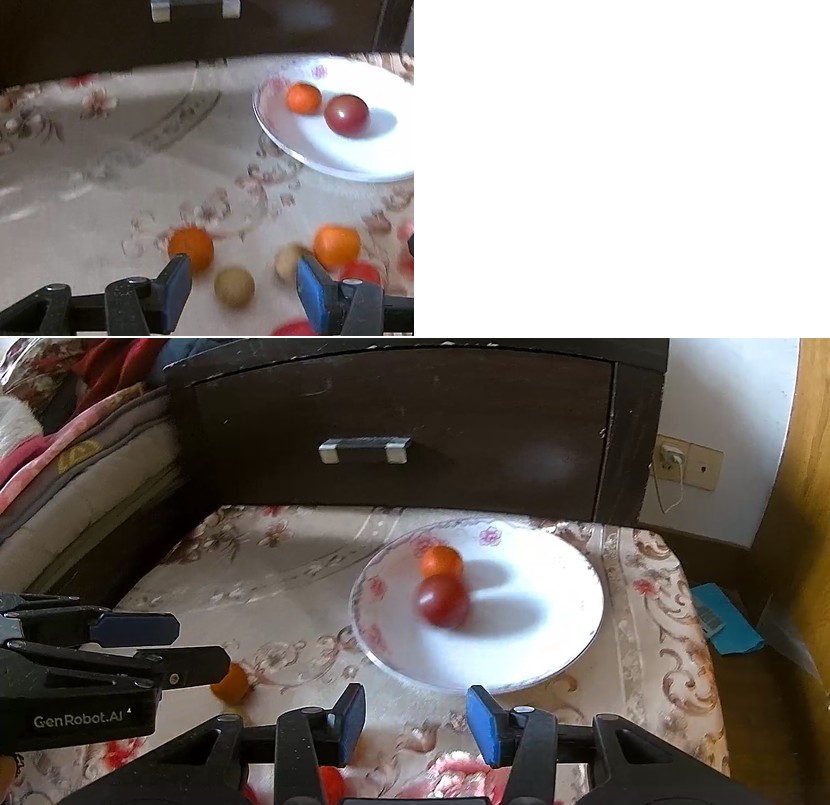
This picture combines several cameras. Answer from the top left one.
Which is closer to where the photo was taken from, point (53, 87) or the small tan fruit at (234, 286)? small tan fruit at (234, 286)
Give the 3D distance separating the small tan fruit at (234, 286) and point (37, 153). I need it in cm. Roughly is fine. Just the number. 23
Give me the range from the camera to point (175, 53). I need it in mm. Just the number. 395
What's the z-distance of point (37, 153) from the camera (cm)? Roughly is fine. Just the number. 32
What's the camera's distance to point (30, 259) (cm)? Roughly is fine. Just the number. 24
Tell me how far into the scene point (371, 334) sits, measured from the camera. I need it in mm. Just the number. 69
